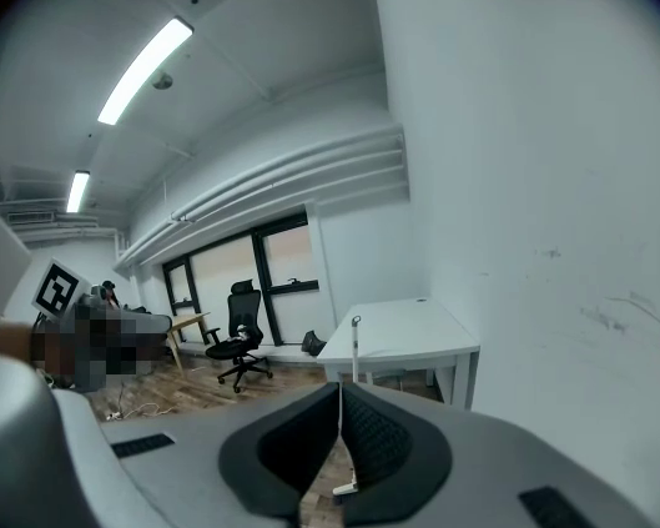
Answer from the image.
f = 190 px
From the camera, how far is the surface at (372, 189)? Tell me briefly.
=> Somewhere near 1.82 m.
How much distance separates the camera from the surface at (406, 282)? Tell me briefly.
=> Close to 1.76 m.
The surface at (398, 232): how much farther than the surface at (402, 317)? Tell me briefly.
=> 0.81 m behind.
Camera distance of the surface at (283, 298)? Answer in a sentence.
=> It's 2.51 m away.
What depth would a depth sensor at the camera report for the surface at (191, 378)? Tell me briefly.
=> Depth: 1.95 m.
Tell me the distance between the surface at (283, 215) and the surface at (406, 282). Tell me briefly.
=> About 1.61 m.
From the camera, how far is the surface at (283, 215)? Tell me briefly.
=> 2.29 m.
